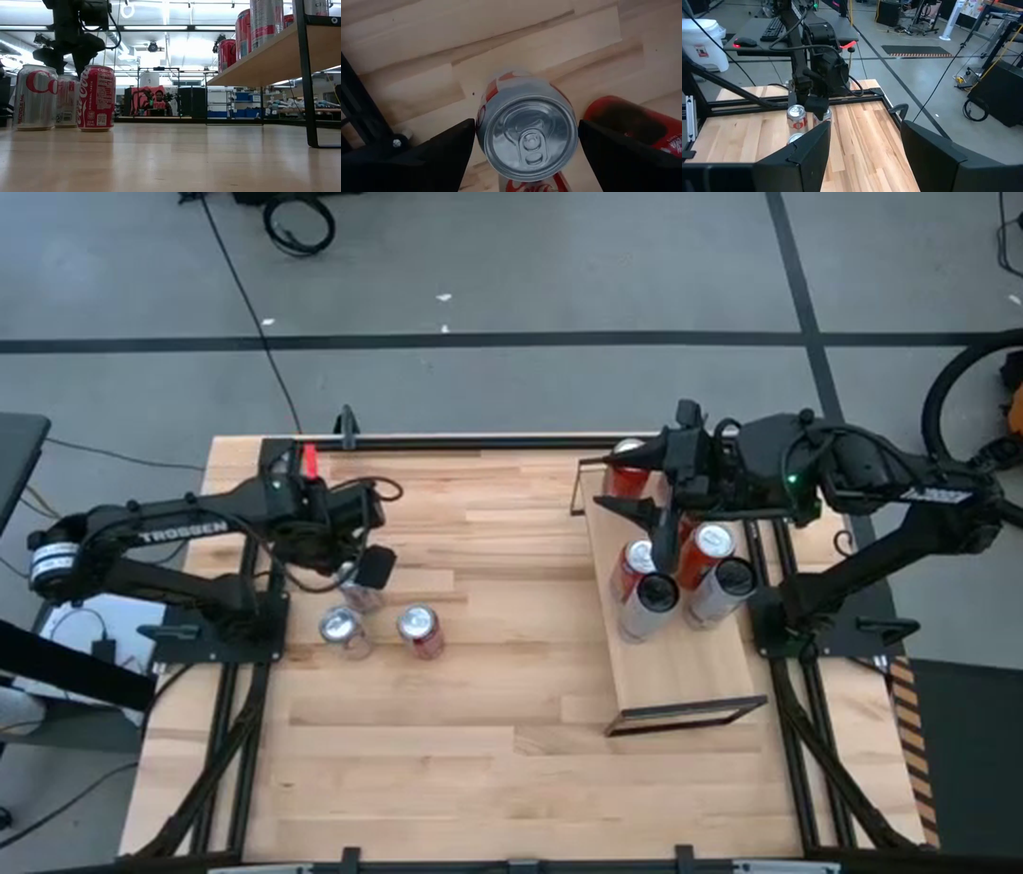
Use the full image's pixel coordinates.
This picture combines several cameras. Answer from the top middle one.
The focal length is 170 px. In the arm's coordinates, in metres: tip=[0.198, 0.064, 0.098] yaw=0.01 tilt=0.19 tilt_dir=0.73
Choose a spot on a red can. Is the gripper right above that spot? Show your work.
Red can: pixel (637, 125)
Going straight down, the gripper lands at: (528, 127)
Offset right in the picture ≈ 0.113 m
Offset up in the picture ≈ -0.019 m
Picture right, in the arm's axes = (cos(yaw), sin(yaw)) = (cos(0.01), sin(0.01)) = (1.000, 0.010)
Picture up, in the arm's axes = (-sin(yaw), cos(yaw)) = (-0.010, 1.000)
Move = offset right · picture right + offset up · picture up = 0.113 · (1.000, 0.010) + (-0.019) · (-0.010, 1.000) = (0.113, -0.018) m
Target = tip + move = (0.198, 0.064) + (0.113, -0.018) = (0.311, 0.046) m
Length of the move = √(0.113² + (-0.018)²) = 0.114 m
Lined up (within 0.02 m)? 0.114 ≥ 0.02, so no
